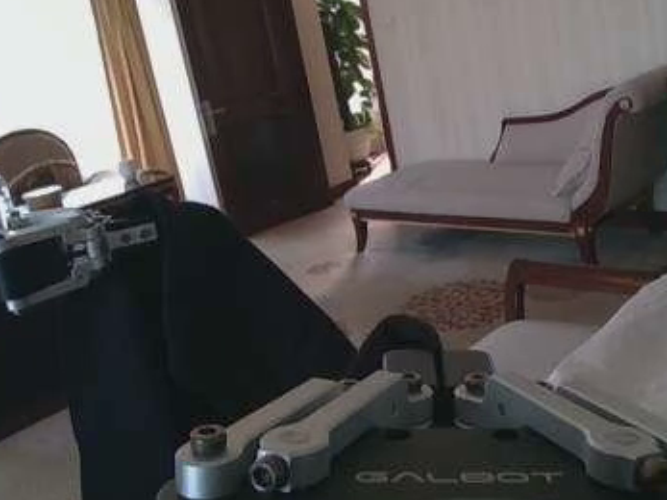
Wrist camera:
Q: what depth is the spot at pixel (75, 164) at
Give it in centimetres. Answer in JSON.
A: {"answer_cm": 461.7}
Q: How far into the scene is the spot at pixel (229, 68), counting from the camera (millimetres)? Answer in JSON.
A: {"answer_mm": 5174}
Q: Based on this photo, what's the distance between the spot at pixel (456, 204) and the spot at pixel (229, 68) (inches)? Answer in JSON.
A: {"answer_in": 83.4}
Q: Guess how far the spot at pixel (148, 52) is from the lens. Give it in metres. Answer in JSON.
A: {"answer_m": 5.276}
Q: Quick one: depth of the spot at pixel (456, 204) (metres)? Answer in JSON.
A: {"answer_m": 3.899}
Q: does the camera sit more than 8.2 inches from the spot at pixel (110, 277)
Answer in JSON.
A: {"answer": true}
